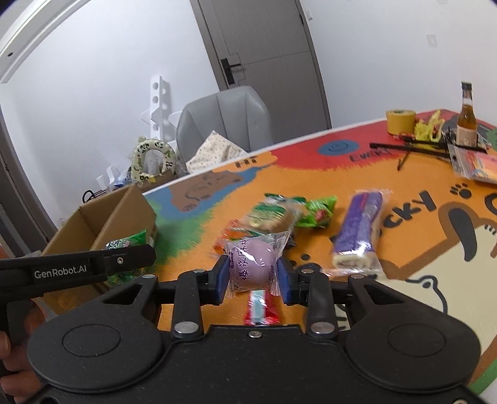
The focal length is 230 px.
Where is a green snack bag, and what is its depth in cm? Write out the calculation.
Location: (320, 209)
Edge pixels: (316, 199), (316, 227)
Size in pixels = 227 - 199 = 28 px
Actual size ≈ 3.5 cm
Distance from the camera = focal length * actual size / size in pixels = 230 * 3.5 / 28 = 28.8 cm
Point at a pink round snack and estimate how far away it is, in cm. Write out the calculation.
Location: (252, 257)
Edge pixels: (251, 238), (254, 289)
Size in pixels = sqrt((254 - 251)^2 + (289 - 238)^2) = 51 px
Actual size ≈ 3.2 cm
Distance from the camera = focal length * actual size / size in pixels = 230 * 3.2 / 51 = 14.4 cm
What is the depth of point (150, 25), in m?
1.397
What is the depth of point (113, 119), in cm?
175.9
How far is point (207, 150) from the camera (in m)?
1.087
